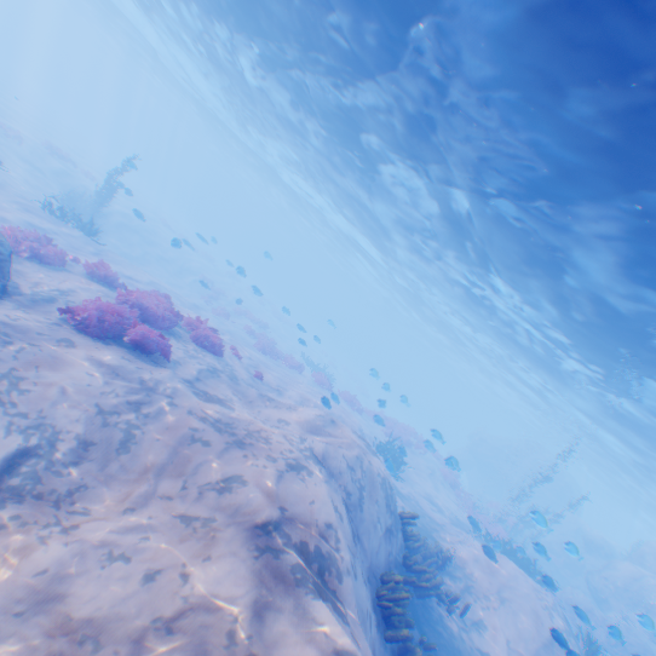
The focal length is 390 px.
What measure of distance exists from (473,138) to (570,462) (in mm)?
62217

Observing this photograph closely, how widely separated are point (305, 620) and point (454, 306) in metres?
32.1

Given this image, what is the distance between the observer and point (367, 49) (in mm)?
13266

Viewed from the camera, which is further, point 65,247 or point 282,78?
point 282,78

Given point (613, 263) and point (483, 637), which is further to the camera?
point (613, 263)

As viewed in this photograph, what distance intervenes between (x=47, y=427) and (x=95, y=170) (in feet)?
133

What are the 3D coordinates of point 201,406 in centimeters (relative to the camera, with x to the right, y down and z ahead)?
(-272, 168, 816)

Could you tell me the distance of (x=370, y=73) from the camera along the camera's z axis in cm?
1427

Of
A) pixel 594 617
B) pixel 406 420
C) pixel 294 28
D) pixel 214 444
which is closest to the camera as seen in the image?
pixel 214 444

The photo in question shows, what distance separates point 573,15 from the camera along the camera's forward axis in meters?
7.75

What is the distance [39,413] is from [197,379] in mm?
4525

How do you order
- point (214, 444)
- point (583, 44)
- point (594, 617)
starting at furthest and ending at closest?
point (594, 617) → point (583, 44) → point (214, 444)

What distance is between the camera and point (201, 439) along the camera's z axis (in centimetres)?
664

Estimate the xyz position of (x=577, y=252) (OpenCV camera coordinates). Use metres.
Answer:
(8.70, -2.62, 13.97)

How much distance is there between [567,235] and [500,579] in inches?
478

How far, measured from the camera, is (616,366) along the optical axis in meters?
19.3

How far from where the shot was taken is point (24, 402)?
5.71 metres

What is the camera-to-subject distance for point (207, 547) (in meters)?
4.46

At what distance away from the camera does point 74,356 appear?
23.9 feet

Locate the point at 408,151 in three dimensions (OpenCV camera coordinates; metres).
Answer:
(3.44, -7.57, 17.04)

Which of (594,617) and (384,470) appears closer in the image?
(384,470)

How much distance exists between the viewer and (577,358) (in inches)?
877

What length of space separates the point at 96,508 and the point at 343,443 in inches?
247
